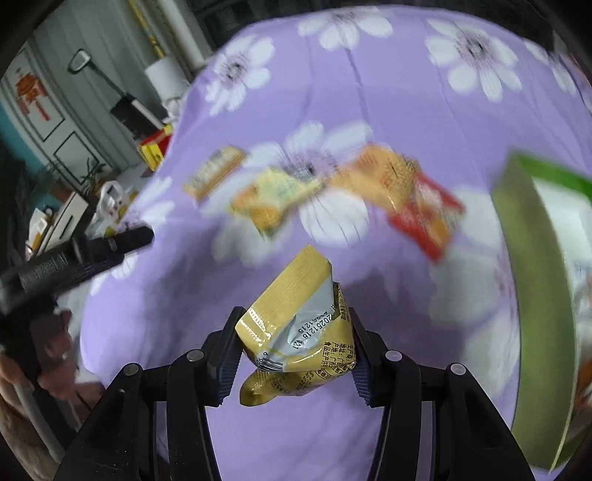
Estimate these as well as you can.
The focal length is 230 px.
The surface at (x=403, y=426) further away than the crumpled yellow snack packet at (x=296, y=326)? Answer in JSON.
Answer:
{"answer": false}
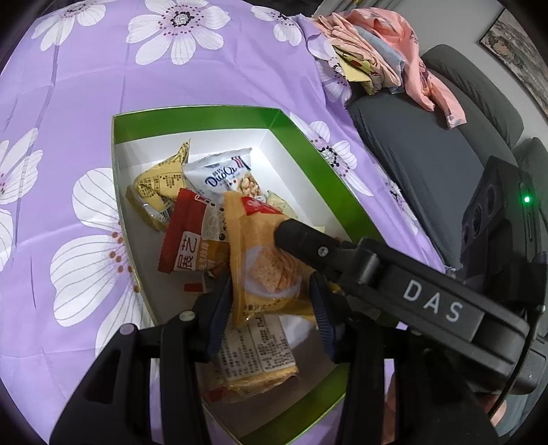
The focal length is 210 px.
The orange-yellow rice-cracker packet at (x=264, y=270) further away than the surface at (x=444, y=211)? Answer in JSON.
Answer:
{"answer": false}
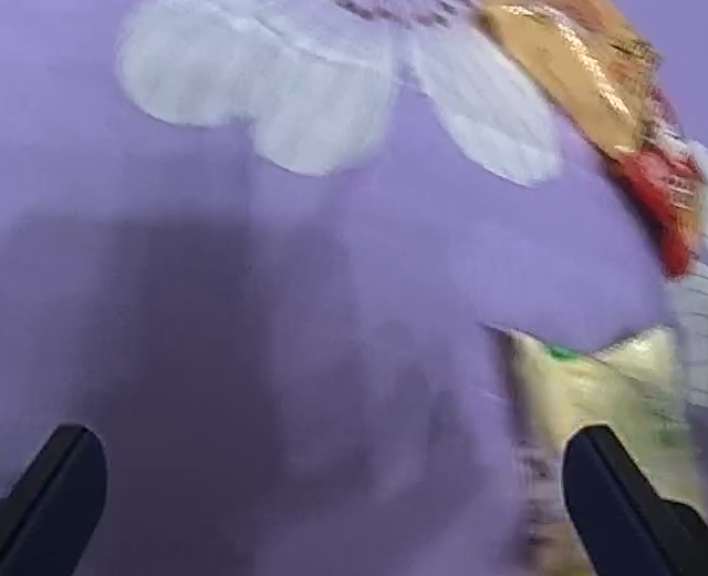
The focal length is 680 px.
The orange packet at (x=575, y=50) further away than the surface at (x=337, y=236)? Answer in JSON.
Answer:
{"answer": true}
